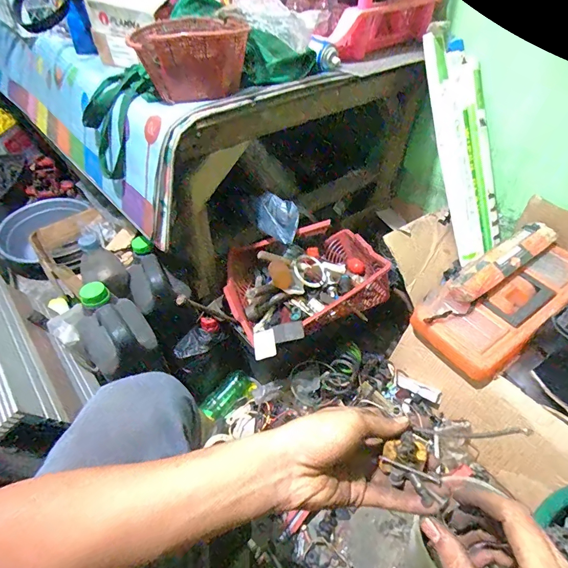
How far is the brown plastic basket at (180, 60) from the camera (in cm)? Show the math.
Opposite edges: (125, 41), (247, 41)
True size ≈ 21.3 cm
Size in the image = 247 - 125 = 122 px
Focal length ≈ 370 px
Depth = focal length · true size / size in the image = 370 · 21.3 / 122 = 64.6 cm
